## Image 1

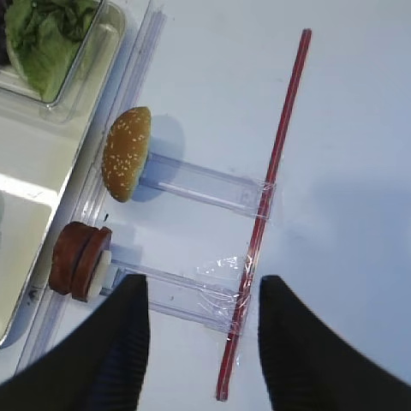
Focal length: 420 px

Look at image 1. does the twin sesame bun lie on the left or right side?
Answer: Left
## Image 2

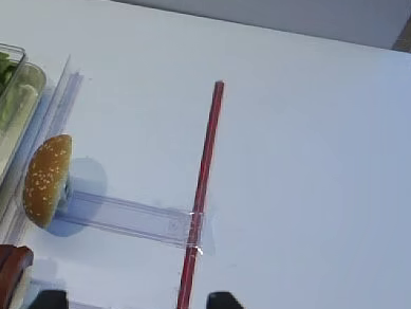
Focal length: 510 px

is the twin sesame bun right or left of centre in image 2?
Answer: Left
